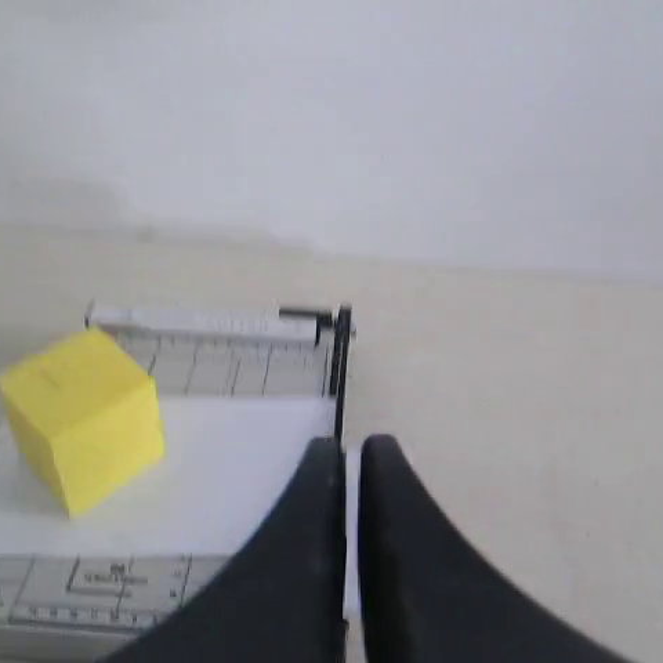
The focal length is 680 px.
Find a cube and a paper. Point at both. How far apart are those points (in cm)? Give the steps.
Cube: at (79, 399), depth ≈ 36.4 cm
Paper: at (202, 500), depth ≈ 39.5 cm
Offset in the image plane ≈ 8.6 cm
Depth offset = 39.5 − 36.4 = 3.1 cm
Total distance = √(offset in the image plane² + depth offset²) = √(8.6² + 3.1²) = 9.1 cm
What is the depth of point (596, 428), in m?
0.49
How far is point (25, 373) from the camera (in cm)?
37.7
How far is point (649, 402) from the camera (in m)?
0.52
